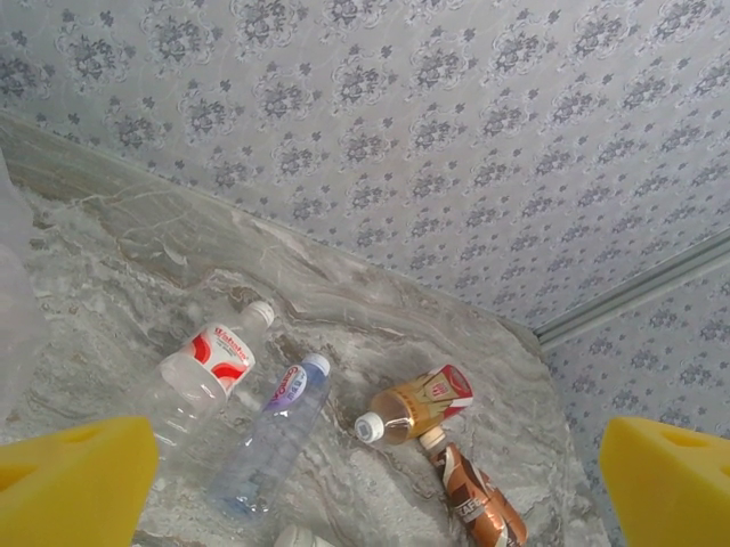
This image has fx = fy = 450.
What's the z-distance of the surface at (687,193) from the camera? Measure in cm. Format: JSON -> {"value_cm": 69.7}
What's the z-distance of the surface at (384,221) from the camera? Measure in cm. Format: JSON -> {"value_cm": 67.6}
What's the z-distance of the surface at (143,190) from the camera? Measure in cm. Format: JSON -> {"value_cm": 51.4}
